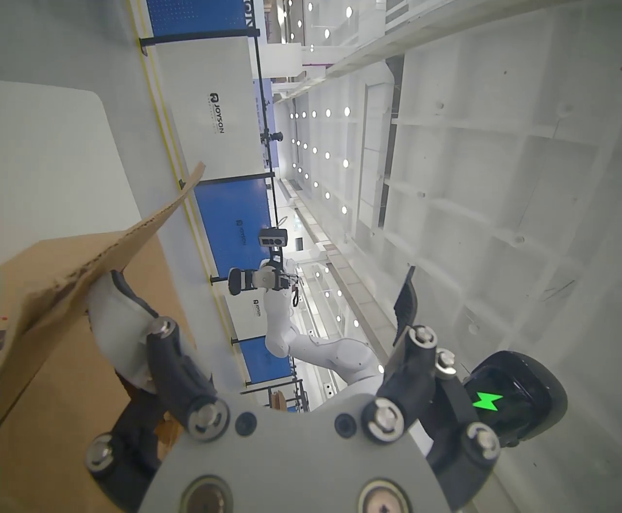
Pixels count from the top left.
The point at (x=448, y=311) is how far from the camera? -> Approximately 440.2 centimetres.
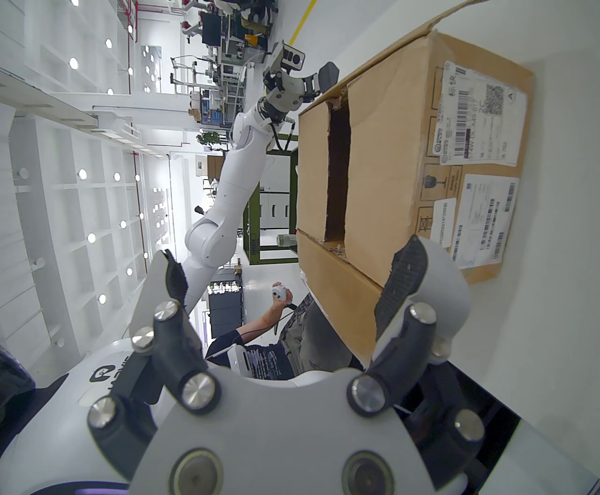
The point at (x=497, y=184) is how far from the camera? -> Approximately 22.1 centimetres.
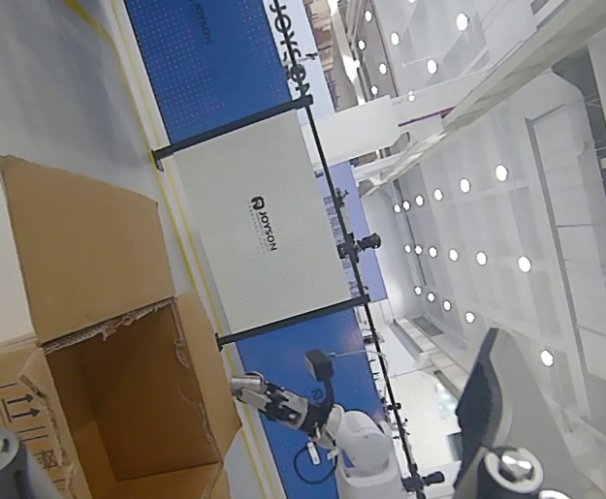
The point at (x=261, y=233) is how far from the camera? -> Approximately 326.6 centimetres.
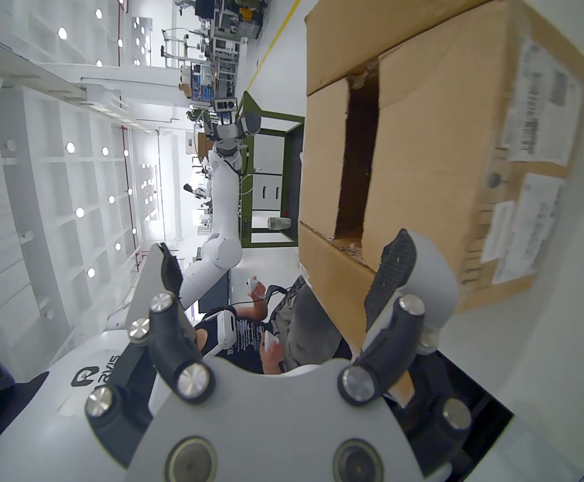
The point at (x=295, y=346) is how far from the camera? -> Approximately 85.5 centimetres.
